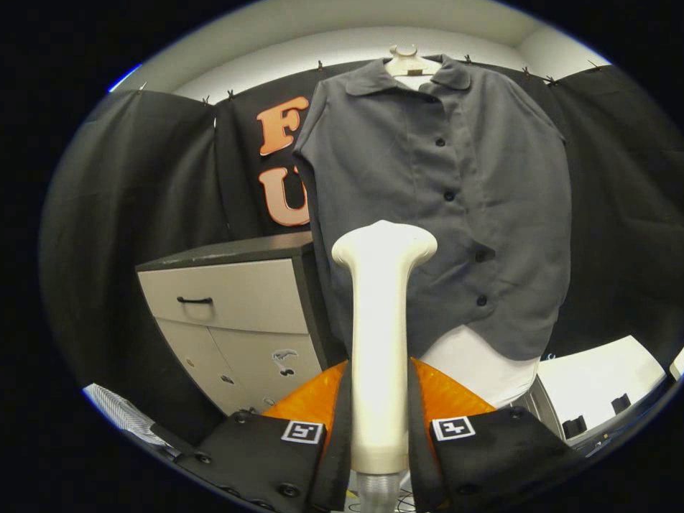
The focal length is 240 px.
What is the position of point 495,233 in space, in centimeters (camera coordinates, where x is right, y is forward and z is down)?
(22.7, 29.7, -4.2)

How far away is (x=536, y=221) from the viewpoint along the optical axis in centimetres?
26.9

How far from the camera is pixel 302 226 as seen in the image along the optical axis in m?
1.098

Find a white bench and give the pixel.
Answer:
[595, 379]

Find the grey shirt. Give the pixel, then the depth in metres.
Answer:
[444,199], 0.310 metres

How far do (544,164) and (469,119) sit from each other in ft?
0.488

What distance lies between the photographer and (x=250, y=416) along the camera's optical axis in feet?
0.221

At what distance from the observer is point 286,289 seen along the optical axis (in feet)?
1.267

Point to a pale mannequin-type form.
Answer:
[408,61]

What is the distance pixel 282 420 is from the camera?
0.220 ft

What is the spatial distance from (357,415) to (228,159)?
4.466 ft

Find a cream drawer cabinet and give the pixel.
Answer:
[236,314]

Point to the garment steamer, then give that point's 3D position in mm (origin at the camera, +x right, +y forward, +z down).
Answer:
[381,343], at (21, 121, 55)

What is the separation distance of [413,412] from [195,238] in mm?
1205

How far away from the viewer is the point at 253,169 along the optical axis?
1.082 metres

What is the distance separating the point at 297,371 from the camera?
456 mm

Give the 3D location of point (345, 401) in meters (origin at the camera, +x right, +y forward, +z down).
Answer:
(-0.001, 0.089, 0.076)

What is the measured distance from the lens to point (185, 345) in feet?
1.872

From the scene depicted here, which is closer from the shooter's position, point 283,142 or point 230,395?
point 230,395

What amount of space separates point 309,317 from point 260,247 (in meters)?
0.173

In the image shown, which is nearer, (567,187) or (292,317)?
(567,187)
